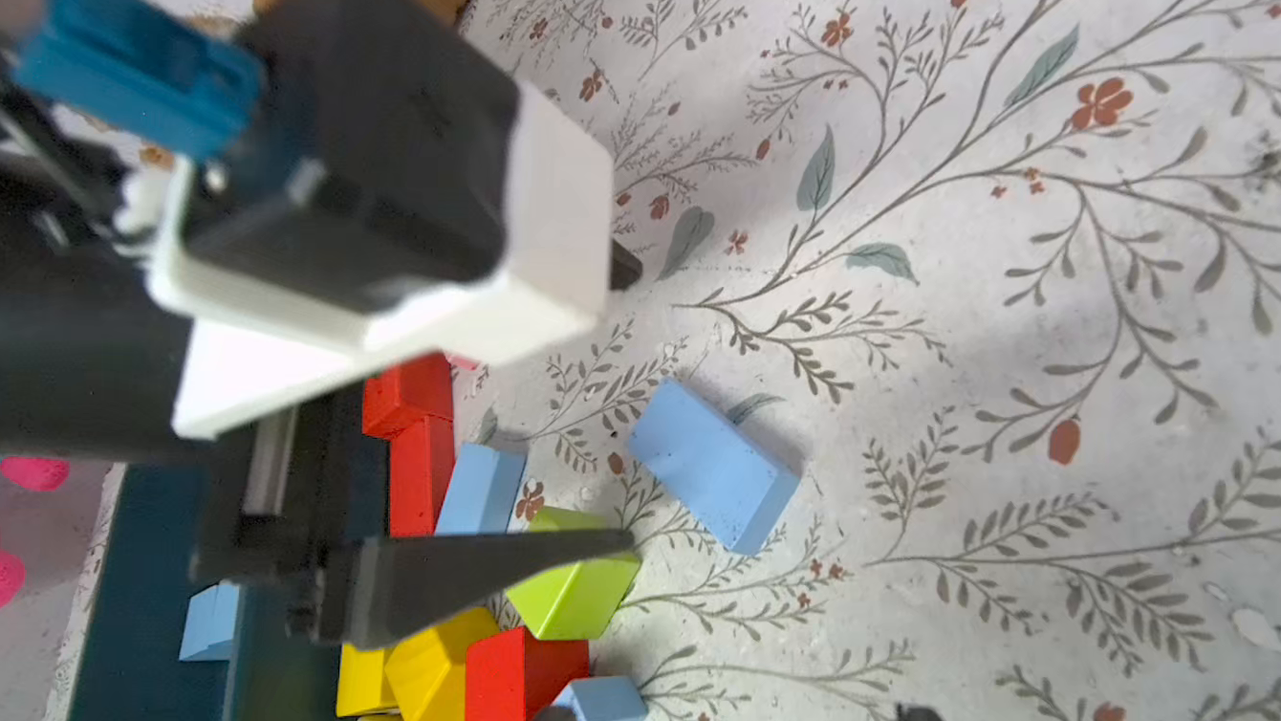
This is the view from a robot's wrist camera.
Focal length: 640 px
[INFO] the blue block located at (708, 463) breadth: 29mm
[INFO] camera depth of the red cube located at (517, 670): 210mm
[INFO] camera-to-blue block located at (708, 463) distance: 211mm
